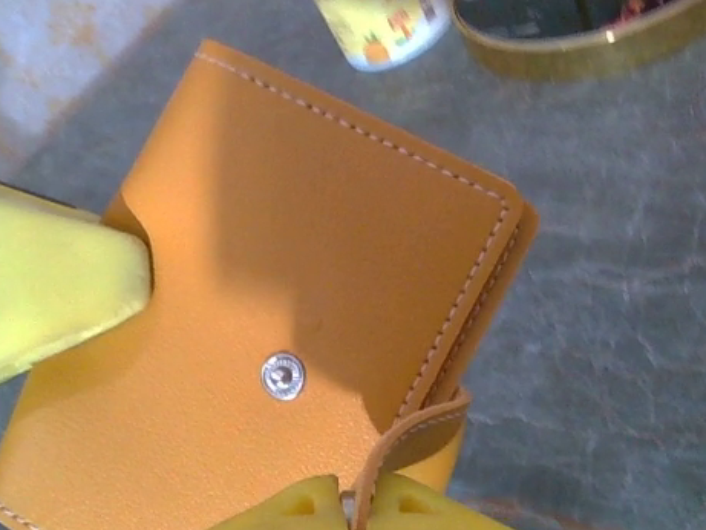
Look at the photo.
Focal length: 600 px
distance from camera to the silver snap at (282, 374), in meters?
The silver snap at (282, 374) sits 0.117 m from the camera.
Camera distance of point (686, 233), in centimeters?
Point (686, 233) lies at roughly 20.8 cm from the camera.
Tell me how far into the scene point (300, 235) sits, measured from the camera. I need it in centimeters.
Looking through the camera, point (300, 235) is about 11.7 cm away.
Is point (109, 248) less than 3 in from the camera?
no
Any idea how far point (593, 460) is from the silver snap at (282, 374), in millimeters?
From point (593, 460) to the silver snap at (282, 374) it is 115 mm.
